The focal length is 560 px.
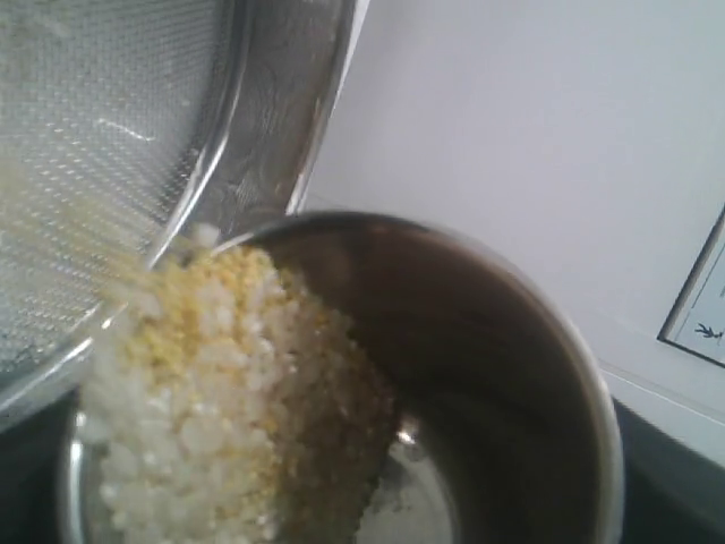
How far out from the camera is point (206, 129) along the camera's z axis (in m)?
0.237

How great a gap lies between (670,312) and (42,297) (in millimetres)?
757

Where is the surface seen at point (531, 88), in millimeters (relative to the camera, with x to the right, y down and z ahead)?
(238, -224, 783)

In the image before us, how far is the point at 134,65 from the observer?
7.39 inches

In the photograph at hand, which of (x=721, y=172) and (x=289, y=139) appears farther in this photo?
(x=721, y=172)

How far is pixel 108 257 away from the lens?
0.206 meters

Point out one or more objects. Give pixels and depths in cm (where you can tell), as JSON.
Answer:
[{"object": "small rounded steel cup", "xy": [475, 409]}, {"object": "large round shallow steel sieve", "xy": [102, 169], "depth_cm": 19.0}]

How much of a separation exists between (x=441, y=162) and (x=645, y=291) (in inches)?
12.88

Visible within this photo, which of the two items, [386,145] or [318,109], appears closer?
[318,109]

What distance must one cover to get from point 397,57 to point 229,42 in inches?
25.37

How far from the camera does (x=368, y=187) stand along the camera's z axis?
851 millimetres

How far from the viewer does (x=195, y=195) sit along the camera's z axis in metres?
0.238

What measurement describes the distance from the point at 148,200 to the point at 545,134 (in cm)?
67.3

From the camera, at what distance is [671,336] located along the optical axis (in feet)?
2.429

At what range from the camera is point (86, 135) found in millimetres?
178

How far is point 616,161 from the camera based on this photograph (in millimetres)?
752

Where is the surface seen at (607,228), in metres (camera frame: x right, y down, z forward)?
(0.334, -0.029, 0.761)
